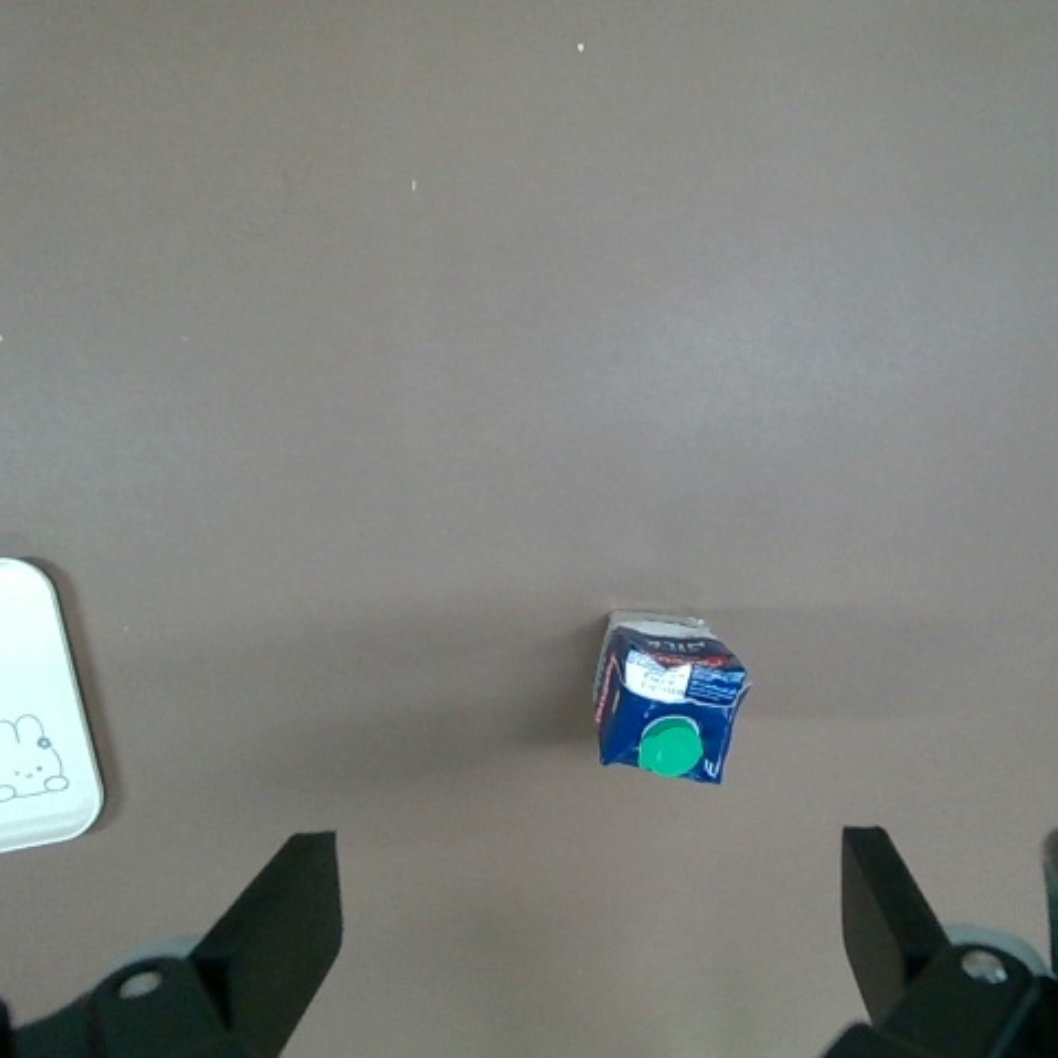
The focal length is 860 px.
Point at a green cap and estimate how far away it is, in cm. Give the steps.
Location: (673, 748)
Opposite edges: (640, 747), (702, 747)
Size in the image = 702 - 640 = 62 px
Actual size ≈ 3.3 cm
Distance from the camera = focal length · actual size / size in the image = 860 · 3.3 / 62 = 45.8 cm
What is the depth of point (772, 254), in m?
0.630
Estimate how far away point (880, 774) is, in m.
0.665
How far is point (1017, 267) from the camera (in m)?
0.633
